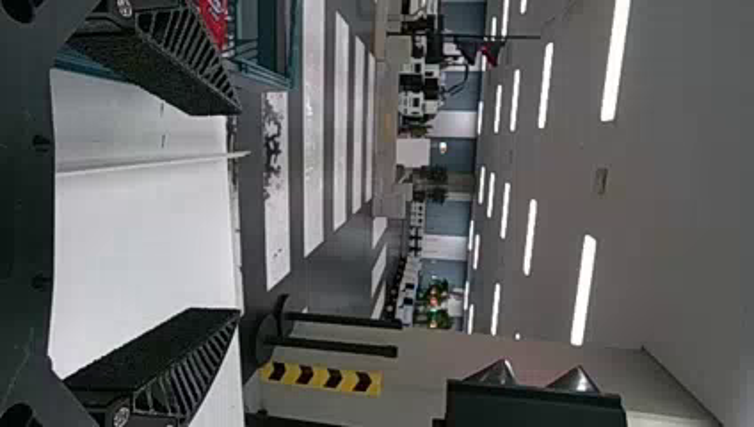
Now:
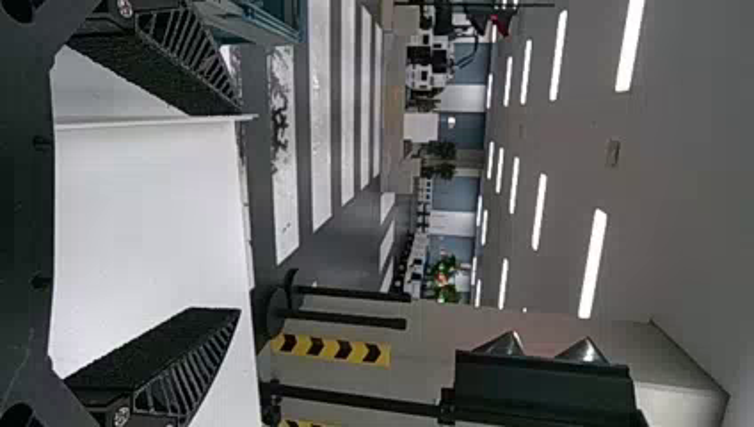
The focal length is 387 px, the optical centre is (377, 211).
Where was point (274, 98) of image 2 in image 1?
[268, 125]
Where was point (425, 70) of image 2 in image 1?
[417, 97]
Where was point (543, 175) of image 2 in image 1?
[533, 201]
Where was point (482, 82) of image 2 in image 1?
[473, 109]
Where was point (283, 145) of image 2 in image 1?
[276, 170]
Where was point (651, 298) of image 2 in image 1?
[642, 324]
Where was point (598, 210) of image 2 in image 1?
[588, 236]
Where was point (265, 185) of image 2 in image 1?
[257, 212]
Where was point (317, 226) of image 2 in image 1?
[309, 252]
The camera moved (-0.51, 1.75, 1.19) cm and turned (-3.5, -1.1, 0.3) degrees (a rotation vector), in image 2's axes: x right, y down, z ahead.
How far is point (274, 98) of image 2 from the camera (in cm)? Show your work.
In image 1: (268, 125)
Lens distortion: small
Without the rotation = (268, 125) rotated by (3.5, 1.1, -0.3) degrees = (274, 101)
Disparity in y = 101 - 98 = 3 px, too small to triangulate
Depth by eye ~ 239.4 cm
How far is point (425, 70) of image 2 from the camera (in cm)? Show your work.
In image 1: (417, 97)
Lens distortion: small
Without the rotation = (417, 97) rotated by (3.5, 1.1, -0.3) degrees = (425, 70)
Disparity in x = 425 - 425 = 0 px, too small to triangulate
Depth by eye ~ 848.6 cm
